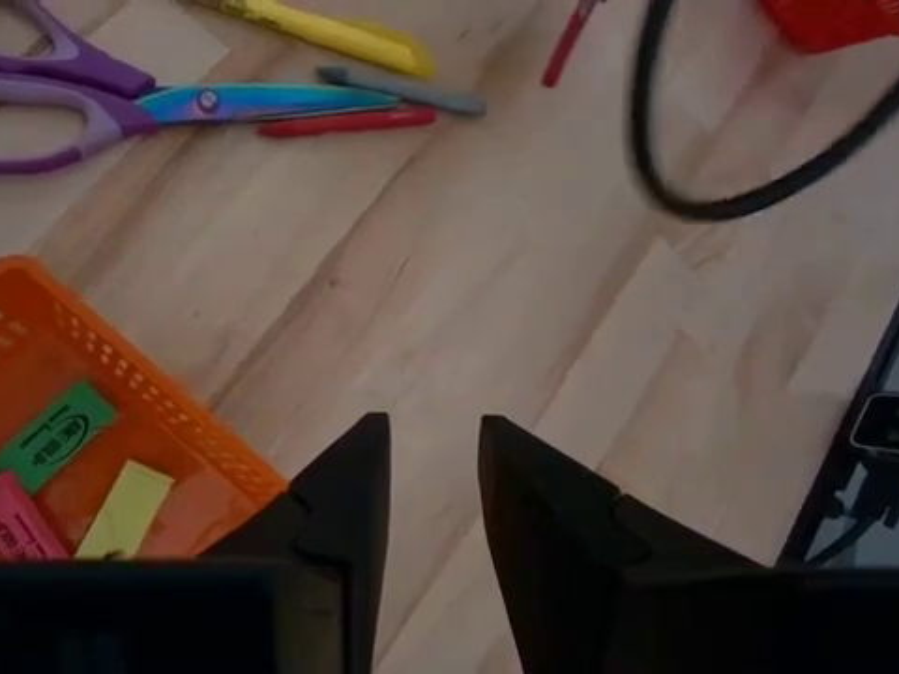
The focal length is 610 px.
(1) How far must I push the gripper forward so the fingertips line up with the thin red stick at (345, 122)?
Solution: 0.204 metres.
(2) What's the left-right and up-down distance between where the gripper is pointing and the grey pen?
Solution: 0.003 metres left / 0.070 metres up.
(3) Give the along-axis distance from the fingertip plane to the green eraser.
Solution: 0.106 metres.
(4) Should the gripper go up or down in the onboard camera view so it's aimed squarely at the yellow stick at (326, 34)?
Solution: Up.
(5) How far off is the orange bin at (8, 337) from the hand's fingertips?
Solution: 0.187 metres.
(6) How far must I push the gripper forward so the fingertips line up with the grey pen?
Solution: 0.219 metres.
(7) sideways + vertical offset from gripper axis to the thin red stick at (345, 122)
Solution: 0.030 metres left / 0.055 metres up.
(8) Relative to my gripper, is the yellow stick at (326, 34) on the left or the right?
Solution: Left.
